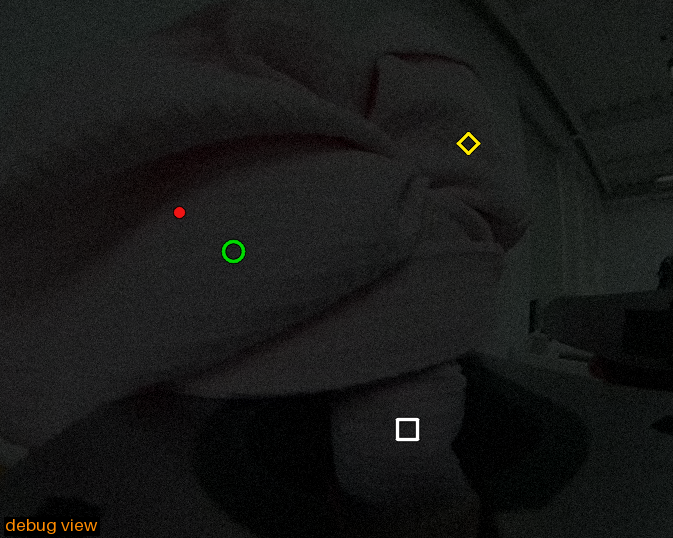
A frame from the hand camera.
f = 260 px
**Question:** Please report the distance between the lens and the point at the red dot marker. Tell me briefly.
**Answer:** Roughly 0.054 m from the viewpoint.

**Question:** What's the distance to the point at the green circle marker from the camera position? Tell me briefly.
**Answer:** 0.051 m.

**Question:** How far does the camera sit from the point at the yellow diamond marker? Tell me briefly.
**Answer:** Depth: 0.067 m.

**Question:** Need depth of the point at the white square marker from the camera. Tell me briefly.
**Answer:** The point at the white square marker sits about 0.053 m away.

